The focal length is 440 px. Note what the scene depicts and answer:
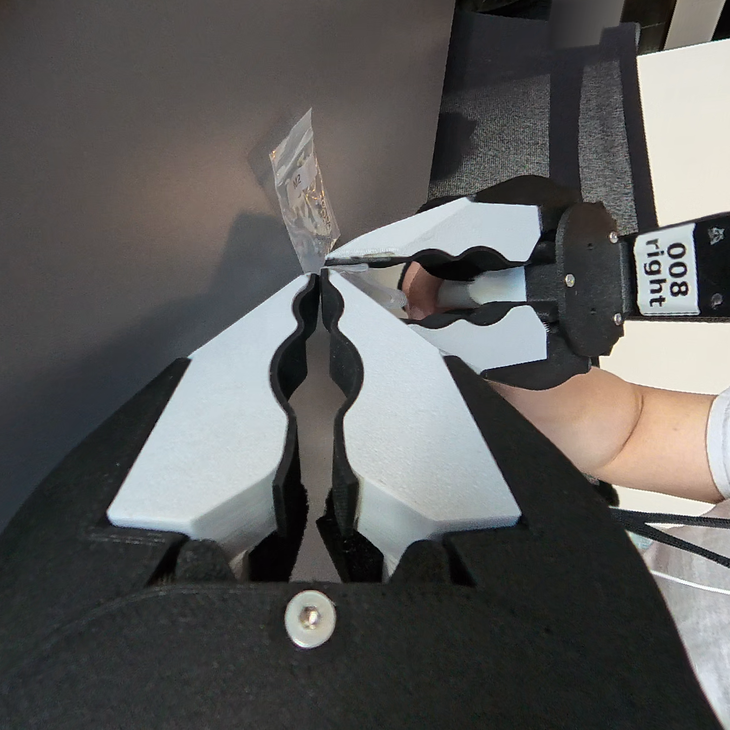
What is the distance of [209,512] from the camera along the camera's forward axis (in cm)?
6.6

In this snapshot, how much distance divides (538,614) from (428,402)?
0.037m

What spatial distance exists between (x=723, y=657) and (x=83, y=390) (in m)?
0.413

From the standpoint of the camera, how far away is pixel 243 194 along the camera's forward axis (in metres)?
0.136

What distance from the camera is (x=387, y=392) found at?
89mm

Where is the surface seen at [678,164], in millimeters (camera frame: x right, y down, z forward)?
(1734, -1150, 2512)

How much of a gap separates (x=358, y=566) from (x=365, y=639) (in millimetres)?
193

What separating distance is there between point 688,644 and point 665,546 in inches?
2.92

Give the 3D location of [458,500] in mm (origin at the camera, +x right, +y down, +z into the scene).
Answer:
(14, 20, 72)

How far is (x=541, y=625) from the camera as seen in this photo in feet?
0.195

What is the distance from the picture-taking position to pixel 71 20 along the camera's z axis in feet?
0.249

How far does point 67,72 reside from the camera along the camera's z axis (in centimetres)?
7.7

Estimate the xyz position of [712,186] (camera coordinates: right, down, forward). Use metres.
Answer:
(1.836, -0.986, 2.429)

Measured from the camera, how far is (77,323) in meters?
0.086

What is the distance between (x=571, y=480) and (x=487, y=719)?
3.8cm

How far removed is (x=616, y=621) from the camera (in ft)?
0.199

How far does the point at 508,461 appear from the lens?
0.078 metres
